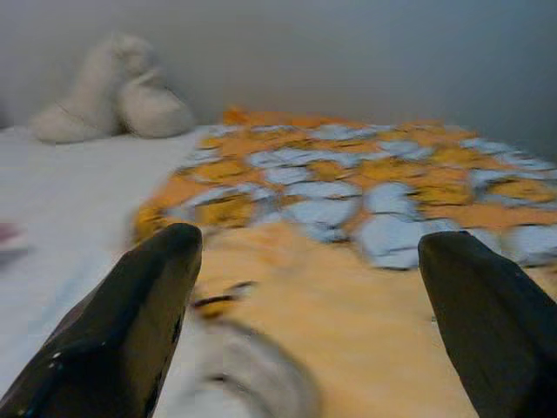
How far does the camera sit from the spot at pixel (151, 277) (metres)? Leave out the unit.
0.069
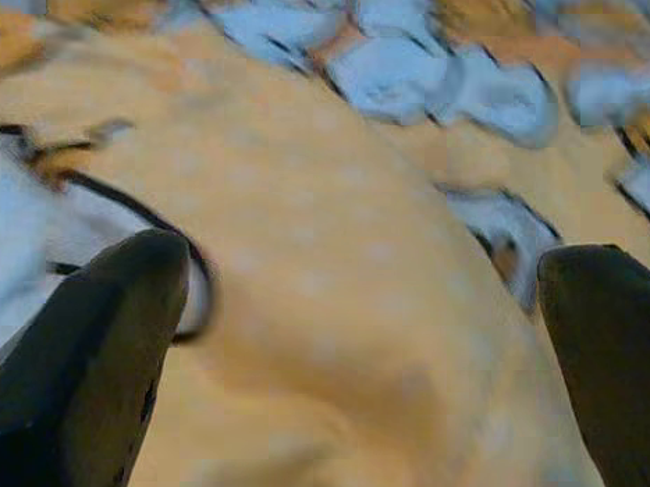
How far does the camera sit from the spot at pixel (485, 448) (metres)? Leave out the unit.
0.169
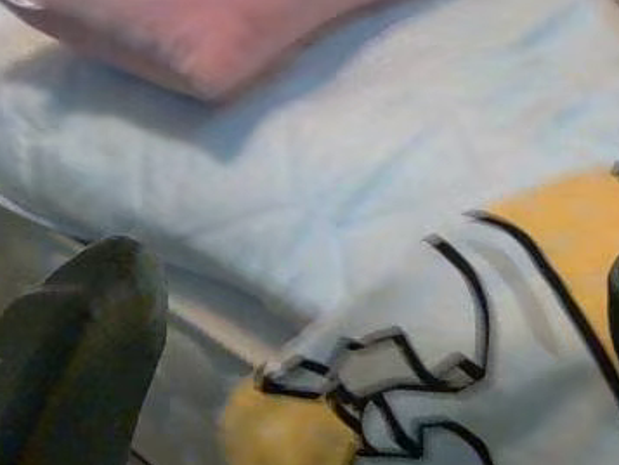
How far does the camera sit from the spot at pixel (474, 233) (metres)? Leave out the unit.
0.308
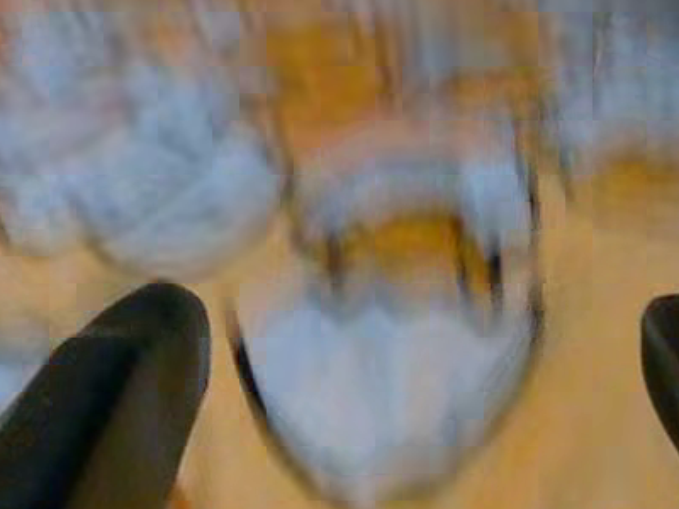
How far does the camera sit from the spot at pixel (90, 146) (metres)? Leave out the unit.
0.466
